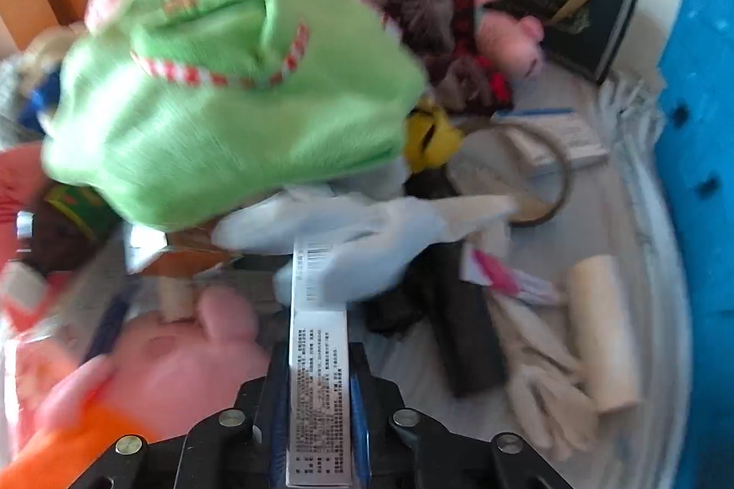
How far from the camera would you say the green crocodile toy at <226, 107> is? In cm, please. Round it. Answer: Around 12 cm.
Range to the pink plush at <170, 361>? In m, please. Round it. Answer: Around 0.13 m.
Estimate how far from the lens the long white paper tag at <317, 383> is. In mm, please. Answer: Around 100 mm.
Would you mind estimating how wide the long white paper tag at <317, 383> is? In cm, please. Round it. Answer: Around 2 cm.
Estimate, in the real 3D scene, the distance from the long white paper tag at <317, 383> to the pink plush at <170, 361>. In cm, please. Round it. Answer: Around 7 cm.
